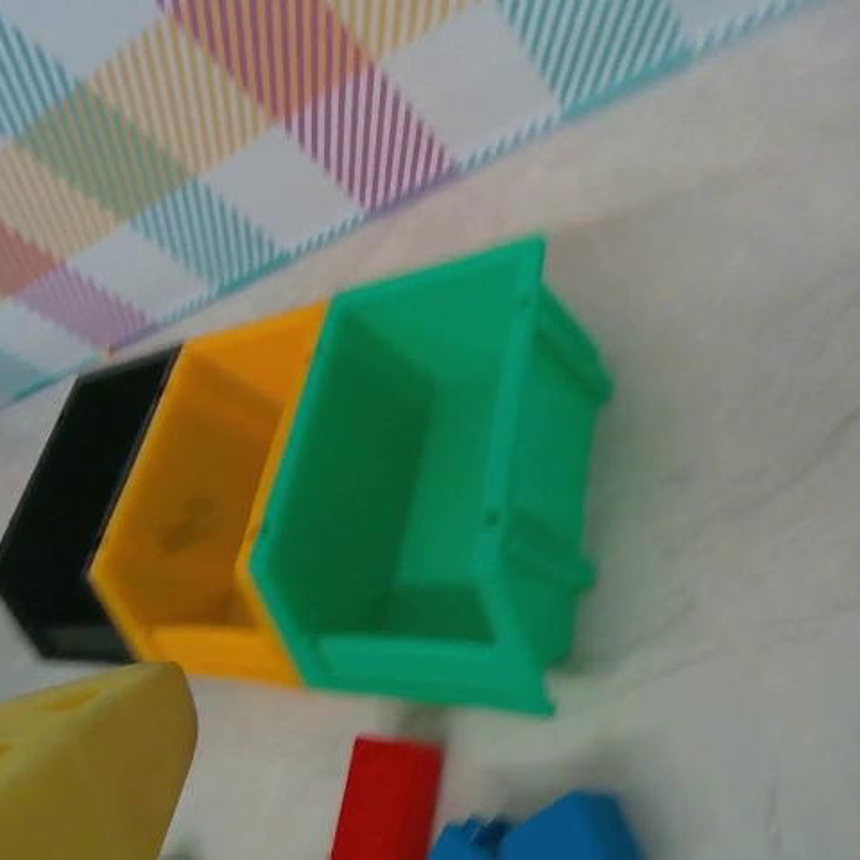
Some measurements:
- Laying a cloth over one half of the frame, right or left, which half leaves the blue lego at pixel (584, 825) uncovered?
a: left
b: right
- a
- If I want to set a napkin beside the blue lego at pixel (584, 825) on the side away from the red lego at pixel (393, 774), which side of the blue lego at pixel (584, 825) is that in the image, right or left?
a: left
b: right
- b
